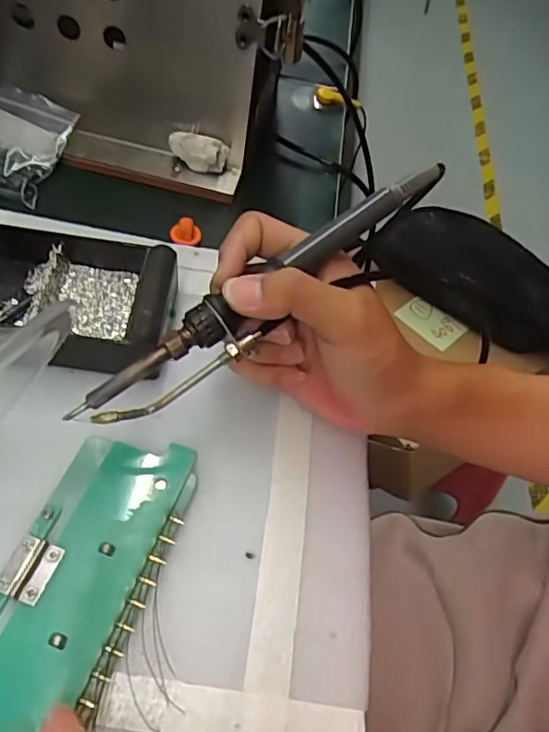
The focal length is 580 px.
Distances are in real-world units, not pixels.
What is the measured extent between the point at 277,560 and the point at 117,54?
33.0cm

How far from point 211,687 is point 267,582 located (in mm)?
48

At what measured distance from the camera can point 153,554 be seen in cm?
25.7

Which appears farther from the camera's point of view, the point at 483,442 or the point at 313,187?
the point at 313,187

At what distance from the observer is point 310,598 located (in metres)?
0.263

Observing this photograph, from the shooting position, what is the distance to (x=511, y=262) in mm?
683

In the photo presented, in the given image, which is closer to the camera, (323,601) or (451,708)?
(323,601)

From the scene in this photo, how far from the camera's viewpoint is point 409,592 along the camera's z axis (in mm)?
371

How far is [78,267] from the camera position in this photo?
34.1 cm

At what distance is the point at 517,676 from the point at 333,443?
0.568 ft

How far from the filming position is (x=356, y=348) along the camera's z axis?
25.9 cm

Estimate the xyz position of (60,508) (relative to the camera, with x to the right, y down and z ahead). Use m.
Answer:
(-0.098, 0.065, 0.259)

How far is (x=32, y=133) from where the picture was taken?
1.307ft

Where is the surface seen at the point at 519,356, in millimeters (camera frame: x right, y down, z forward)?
(288, -11, 686)

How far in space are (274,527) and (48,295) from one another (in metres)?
0.175

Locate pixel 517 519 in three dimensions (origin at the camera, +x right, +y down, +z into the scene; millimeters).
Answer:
(192, 121, 460)

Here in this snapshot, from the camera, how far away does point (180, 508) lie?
10.74 inches

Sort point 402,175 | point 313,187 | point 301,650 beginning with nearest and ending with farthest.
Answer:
point 301,650 < point 313,187 < point 402,175

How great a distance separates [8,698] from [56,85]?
37.5 centimetres

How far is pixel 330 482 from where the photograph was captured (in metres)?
0.306

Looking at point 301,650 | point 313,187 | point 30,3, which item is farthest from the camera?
point 313,187

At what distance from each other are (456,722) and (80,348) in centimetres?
30.5

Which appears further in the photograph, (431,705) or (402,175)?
(402,175)
